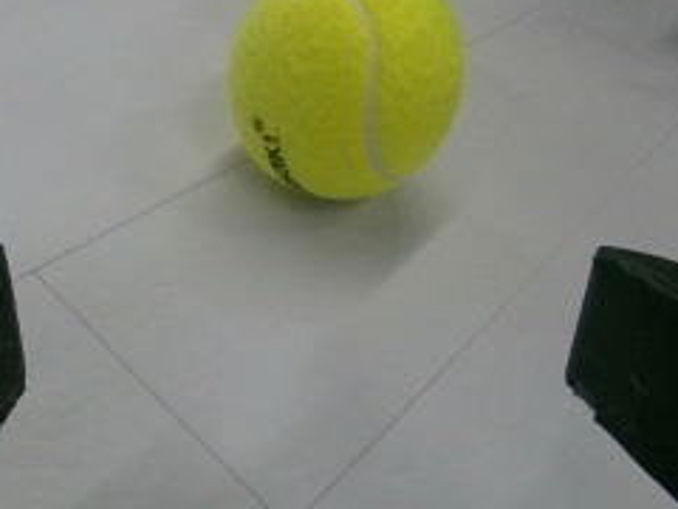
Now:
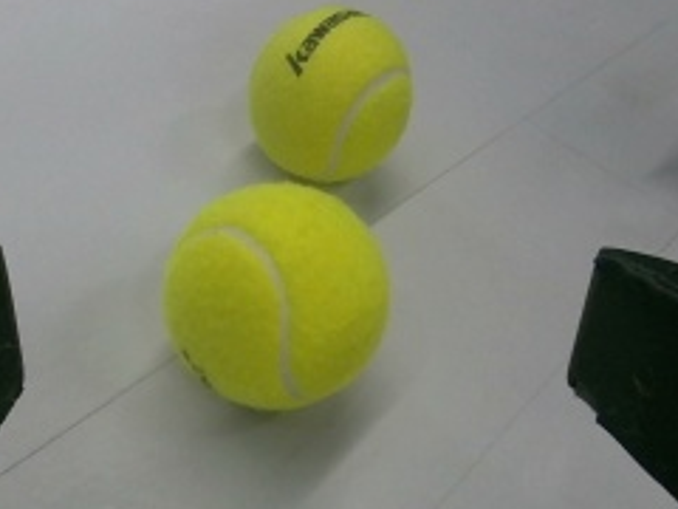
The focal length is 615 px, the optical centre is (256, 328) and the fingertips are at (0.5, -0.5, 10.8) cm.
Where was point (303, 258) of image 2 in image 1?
out of view
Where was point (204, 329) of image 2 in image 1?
[285, 79]
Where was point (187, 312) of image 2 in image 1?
[266, 66]
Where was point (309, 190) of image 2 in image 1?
out of view
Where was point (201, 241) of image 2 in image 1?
out of view
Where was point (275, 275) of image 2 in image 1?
[362, 12]
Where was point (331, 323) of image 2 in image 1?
[419, 67]
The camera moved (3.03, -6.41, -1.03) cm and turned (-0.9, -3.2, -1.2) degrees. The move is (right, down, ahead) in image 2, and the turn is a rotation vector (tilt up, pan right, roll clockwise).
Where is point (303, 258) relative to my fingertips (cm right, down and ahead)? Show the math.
In image 1: out of view, so can't triangulate
Estimated depth ~ 15.4 cm
Right of the camera = (x - centre x) * depth / focal length = (303 - 256) * 15.4 / 615 = 1.2 cm
Down from the camera = (y - centre y) * depth / focal length = (258 - 328) * 15.4 / 615 = -1.8 cm
From the fingertips = (right, down, depth) - fingertips = (1.2, -1.8, 15.4) - (0.5, -0.5, 10.8) = (0.7, -1.3, 4.6) cm
Would closing now pinch that exact spot? no
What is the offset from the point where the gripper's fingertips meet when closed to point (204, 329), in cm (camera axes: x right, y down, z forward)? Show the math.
In image 1: (285, 79)
Lens distortion: small
With the camera's turn undone = (285, 79) rotated by (0.9, 3.2, 1.2) degrees = (325, 68)
Parallax in y = 68 - 329 = -261 px
Pixels from centre = 68 - 328 = -260 px
Depth = (focal length * move down - pixels from centre * move ahead) / parallax = (615 * (-6.41) - (-260) * (-1.03)) / (-261) = (-3942.15 - 267.8) / (-261) = -4209.95 / (-261) = 16.1 cm
Right of the camera = (x - centre x) * depth / focal length = (204 - 256) * 16.1 / 615 = -1.4 cm
Down from the camera = (y - centre y) * depth / focal length = (329 - 328) * 16.1 / 615 = 0.0 cm
From the fingertips = (right, down, depth) - fingertips = (-1.4, 0.0, 16.1) - (0.5, -0.5, 10.8) = (-1.9, 0.5, 5.3) cm
Would closing now pinch that exact spot? no
